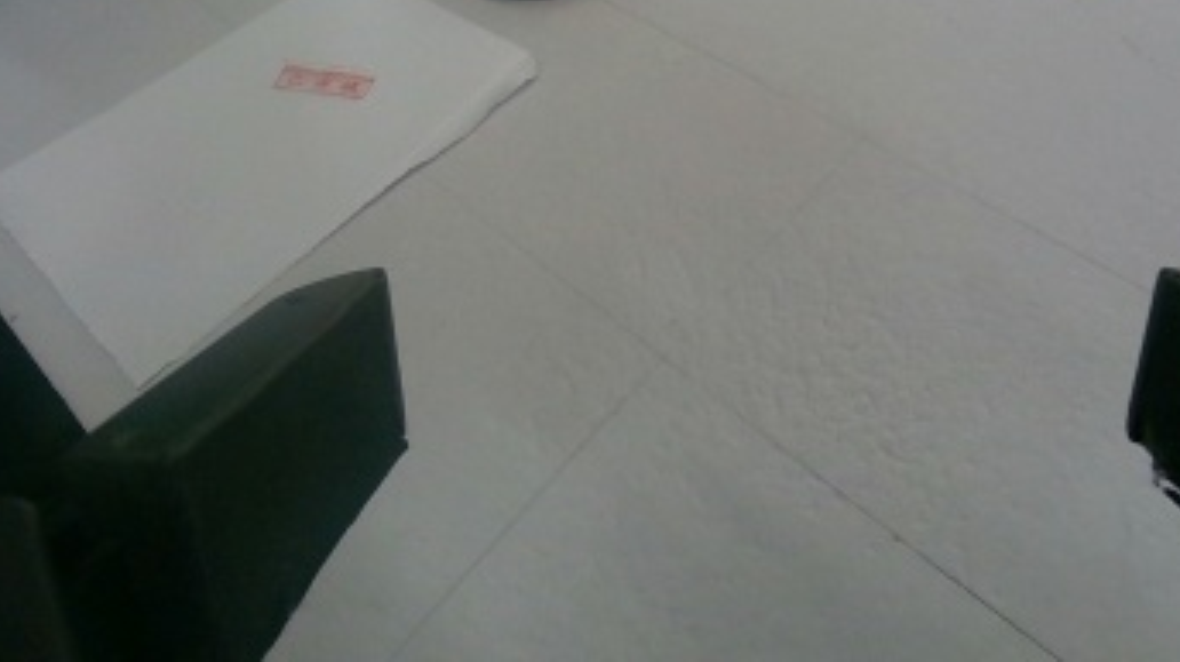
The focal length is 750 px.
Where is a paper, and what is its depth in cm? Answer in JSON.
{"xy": [252, 159], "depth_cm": 23.6}
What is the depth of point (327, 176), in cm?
23.0
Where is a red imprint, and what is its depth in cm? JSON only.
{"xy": [324, 84], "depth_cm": 25.2}
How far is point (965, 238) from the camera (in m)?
0.203
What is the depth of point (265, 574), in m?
0.065
